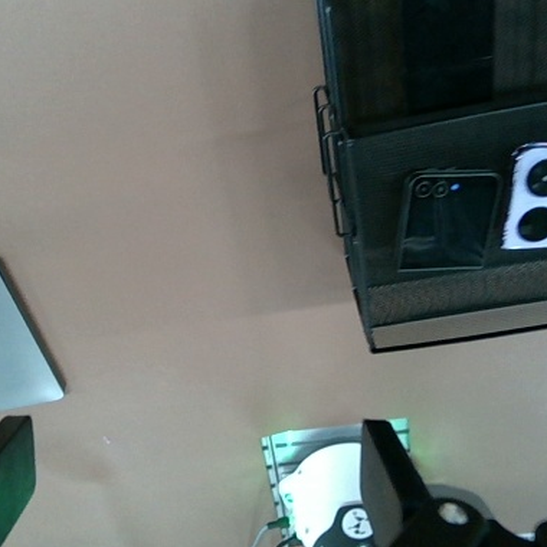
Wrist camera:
(1) Which way is the small black phone from the hand, and how far along each of the hand's axes? Report lengths in m. Format: JSON Use signs: + is right and up and forward.
Solution: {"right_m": 0.173, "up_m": 0.050, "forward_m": 0.266}
